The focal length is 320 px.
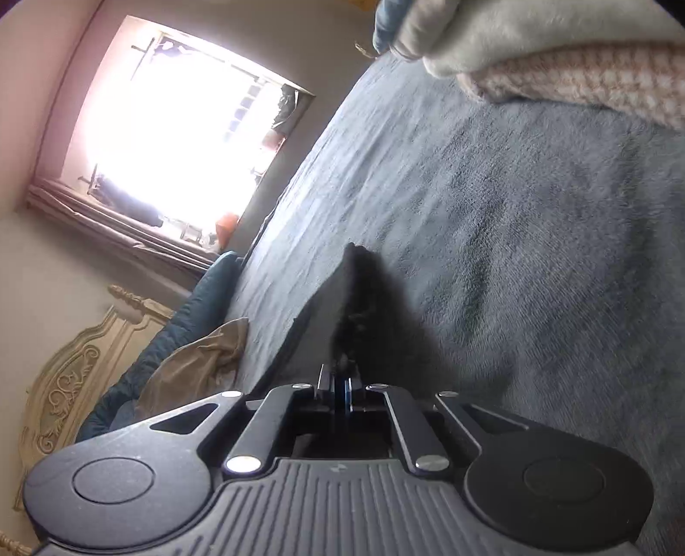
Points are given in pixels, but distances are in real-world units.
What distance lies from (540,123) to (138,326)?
85.69 inches

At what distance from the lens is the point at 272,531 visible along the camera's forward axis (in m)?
0.04

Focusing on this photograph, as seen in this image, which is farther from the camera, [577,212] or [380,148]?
[380,148]

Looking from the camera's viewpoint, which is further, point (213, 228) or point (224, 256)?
point (213, 228)

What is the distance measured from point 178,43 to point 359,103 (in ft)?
6.73

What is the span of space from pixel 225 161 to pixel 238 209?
0.44 meters

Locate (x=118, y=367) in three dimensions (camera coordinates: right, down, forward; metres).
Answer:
(-1.249, 0.482, 1.447)

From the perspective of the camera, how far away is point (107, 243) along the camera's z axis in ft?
6.71

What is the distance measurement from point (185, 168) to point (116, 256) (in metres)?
0.93

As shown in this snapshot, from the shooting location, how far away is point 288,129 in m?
2.06

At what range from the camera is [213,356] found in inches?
30.16

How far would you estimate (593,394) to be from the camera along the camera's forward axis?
99 mm

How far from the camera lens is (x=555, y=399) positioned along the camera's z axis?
114 millimetres

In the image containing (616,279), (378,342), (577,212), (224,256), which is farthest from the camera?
(224,256)

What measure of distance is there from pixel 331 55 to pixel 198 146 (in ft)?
4.38

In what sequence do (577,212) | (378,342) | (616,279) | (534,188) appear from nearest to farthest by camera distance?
(616,279)
(577,212)
(534,188)
(378,342)

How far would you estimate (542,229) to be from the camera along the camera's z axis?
0.525 feet

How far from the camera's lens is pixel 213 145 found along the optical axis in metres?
2.41

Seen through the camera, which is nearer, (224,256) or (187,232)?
(224,256)

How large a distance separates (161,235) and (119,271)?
17.71 inches

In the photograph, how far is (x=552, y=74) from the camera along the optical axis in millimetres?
146

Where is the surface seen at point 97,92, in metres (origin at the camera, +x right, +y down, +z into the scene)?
(-1.913, -1.508, 1.686)

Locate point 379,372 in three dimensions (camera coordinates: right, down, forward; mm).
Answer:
(27, 67, 223)
